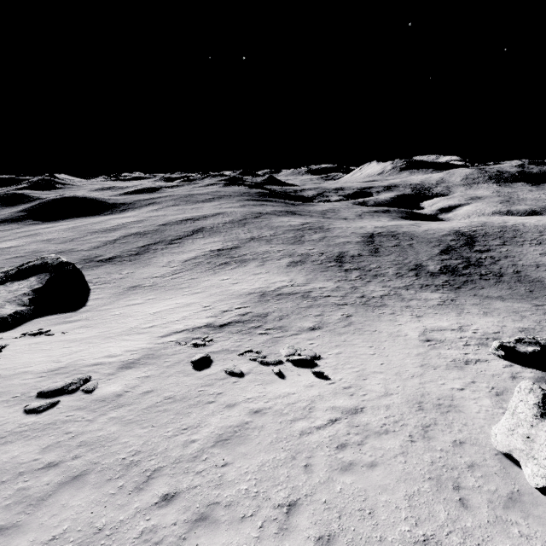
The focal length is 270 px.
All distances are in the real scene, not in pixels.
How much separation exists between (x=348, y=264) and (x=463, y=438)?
3405cm

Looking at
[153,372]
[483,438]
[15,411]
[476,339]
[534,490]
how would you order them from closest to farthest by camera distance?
[534,490], [483,438], [15,411], [153,372], [476,339]

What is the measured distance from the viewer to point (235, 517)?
681cm

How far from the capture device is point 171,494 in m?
7.42

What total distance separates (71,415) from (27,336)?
1620 cm

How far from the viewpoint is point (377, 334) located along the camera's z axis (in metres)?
20.2

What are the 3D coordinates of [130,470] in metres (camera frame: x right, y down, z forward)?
(-4.28, 5.92, 8.18)

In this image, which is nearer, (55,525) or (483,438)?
(55,525)

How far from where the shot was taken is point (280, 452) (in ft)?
28.9

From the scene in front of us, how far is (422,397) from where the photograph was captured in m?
12.0

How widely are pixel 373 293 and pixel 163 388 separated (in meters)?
25.1

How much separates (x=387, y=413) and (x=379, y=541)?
16.5ft

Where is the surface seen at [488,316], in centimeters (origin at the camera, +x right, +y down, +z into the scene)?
(2074, 423, 2628)

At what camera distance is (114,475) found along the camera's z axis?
315 inches

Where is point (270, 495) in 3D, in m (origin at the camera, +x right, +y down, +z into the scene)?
(-0.08, 6.01, 7.38)

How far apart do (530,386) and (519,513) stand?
331 cm

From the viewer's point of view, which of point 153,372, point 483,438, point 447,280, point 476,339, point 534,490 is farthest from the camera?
point 447,280

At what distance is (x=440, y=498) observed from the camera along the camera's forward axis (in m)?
7.28

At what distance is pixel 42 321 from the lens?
89.8 ft

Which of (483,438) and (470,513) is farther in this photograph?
(483,438)

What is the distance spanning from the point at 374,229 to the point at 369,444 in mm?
60277

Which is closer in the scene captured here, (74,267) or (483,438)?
(483,438)

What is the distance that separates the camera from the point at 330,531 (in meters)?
6.46
